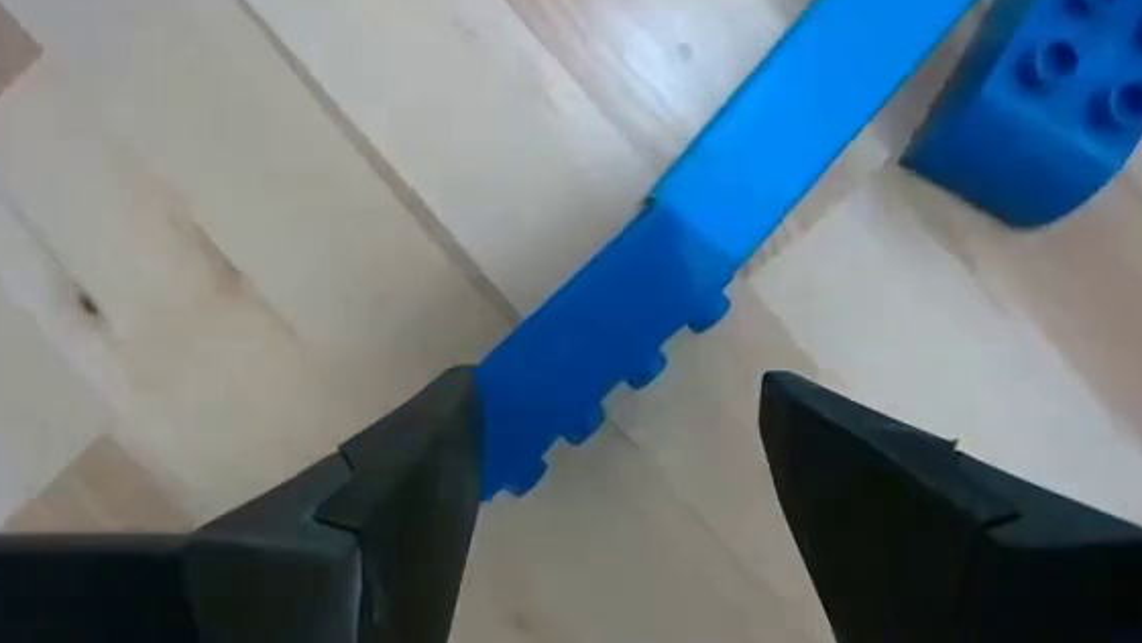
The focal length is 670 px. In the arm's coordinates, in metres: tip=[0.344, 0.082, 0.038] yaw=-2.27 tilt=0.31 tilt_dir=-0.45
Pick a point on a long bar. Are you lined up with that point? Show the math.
Long bar: at (723, 192)
Spot straight below the gripper: (630, 376)
Error right in the image ≈ 0.019 m
Error up in the image ≈ 0.035 m
Image right, in the arm's axes = (cos(yaw), sin(yaw)) = (cos(-2.27), sin(-2.27)) = (-0.644, -0.765)
Image up, in the arm's axes = (-sin(yaw), cos(yaw)) = (0.765, -0.644)
Move = error right × image right + error up × image up = 0.019 × (-0.644, -0.765) + 0.035 × (0.765, -0.644) = (0.015, -0.037) m
New position = tip + move = (0.344, 0.082) + (0.015, -0.037) = (0.359, 0.045) m
Length of the move = √(0.015² + (-0.037)²) = 0.040 m
Lined up (within 0.02 m)? 0.040 ≥ 0.02, so no
